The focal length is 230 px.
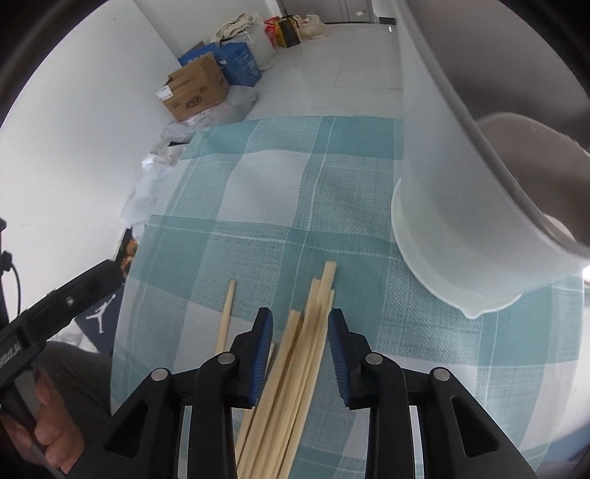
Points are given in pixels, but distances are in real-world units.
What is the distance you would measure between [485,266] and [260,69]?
148.5 centimetres

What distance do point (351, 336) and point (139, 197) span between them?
861 mm

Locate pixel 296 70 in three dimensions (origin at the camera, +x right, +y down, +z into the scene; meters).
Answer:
(-0.029, -1.033, 0.951)

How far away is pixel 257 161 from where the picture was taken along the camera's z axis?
19.0 centimetres

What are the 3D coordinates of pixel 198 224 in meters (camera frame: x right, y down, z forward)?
(-0.090, -0.028, 0.184)

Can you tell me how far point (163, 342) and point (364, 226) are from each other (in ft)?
0.599

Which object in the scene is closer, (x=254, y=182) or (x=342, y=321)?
(x=342, y=321)

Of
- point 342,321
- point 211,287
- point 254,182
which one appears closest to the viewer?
point 342,321

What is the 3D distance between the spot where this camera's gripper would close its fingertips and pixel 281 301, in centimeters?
2.2

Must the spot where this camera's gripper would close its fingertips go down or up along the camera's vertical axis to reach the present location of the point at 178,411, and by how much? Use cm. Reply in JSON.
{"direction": "down", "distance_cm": 1.8}

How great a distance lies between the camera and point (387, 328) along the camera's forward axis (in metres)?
0.122

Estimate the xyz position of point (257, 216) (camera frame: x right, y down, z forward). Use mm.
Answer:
(-33, -30, 170)

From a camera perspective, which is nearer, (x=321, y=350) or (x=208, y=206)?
(x=321, y=350)

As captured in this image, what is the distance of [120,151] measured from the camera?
2.096 feet

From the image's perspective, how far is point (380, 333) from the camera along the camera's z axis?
0.122m

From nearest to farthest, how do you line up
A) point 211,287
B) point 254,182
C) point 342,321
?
1. point 342,321
2. point 211,287
3. point 254,182

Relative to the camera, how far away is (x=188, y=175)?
211 millimetres

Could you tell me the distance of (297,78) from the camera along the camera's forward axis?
915 mm

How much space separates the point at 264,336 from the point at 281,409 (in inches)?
2.48

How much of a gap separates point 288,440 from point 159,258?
7.32 inches

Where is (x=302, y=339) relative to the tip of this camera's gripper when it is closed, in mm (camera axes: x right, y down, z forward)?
(0, 13, 1)

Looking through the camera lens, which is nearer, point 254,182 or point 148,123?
point 254,182

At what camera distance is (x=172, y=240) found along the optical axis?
0.613ft

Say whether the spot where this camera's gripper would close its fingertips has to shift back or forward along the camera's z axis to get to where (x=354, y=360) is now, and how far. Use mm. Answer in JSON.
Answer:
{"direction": "back", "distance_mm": 51}

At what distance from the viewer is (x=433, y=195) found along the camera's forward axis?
6.6cm

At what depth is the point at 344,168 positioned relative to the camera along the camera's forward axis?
0.166 m

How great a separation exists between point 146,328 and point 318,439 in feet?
0.553
